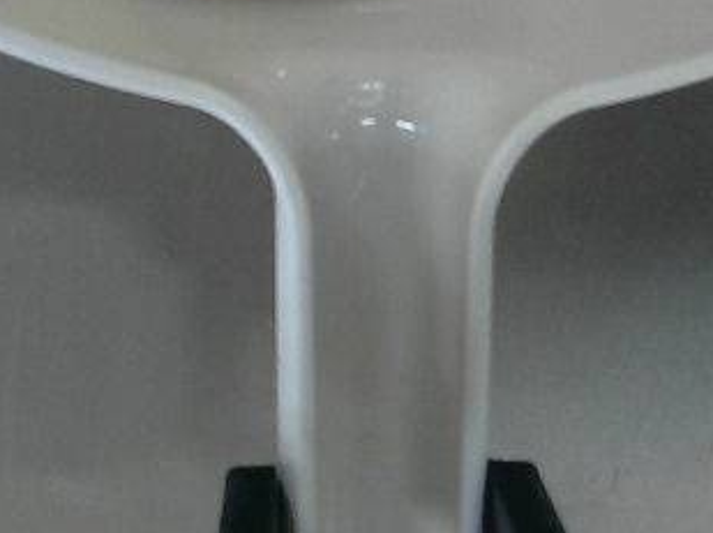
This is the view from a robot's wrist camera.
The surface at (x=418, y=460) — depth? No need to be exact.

About 170 millimetres.

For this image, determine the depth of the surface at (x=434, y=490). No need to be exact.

About 168 millimetres.

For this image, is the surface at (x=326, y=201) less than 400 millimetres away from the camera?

Yes.

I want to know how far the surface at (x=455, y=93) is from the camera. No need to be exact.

About 162 millimetres.

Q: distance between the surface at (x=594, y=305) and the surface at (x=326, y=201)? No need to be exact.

About 94 millimetres.

